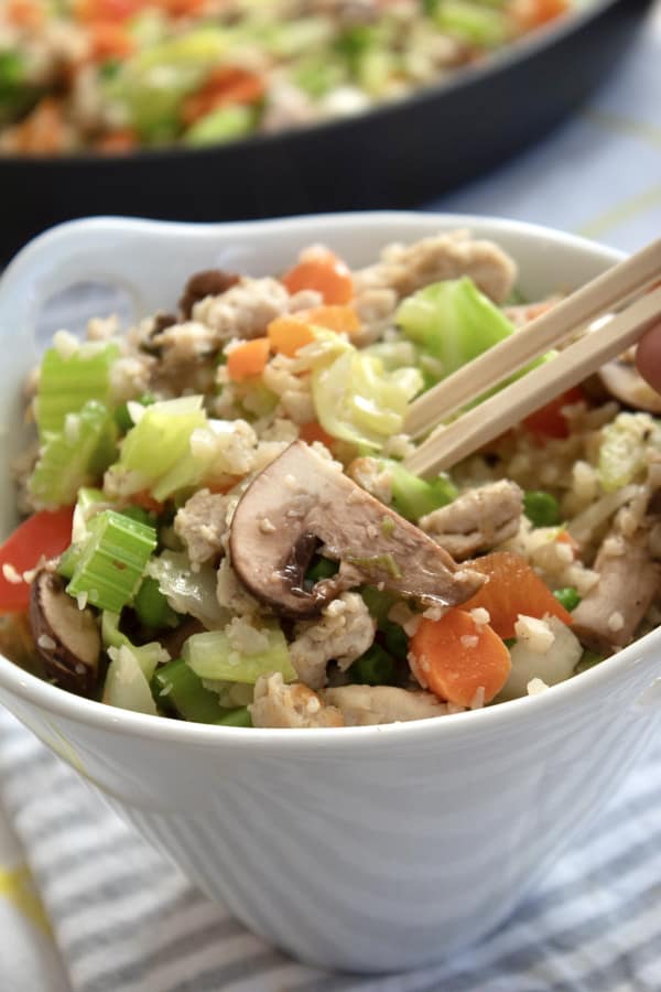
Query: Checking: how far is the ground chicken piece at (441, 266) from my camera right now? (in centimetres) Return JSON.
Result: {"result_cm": 38}
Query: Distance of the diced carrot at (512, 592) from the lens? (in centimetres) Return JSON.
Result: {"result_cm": 33}
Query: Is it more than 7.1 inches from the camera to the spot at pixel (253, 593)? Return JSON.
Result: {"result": true}
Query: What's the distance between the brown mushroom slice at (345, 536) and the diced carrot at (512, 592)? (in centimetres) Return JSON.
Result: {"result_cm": 3}
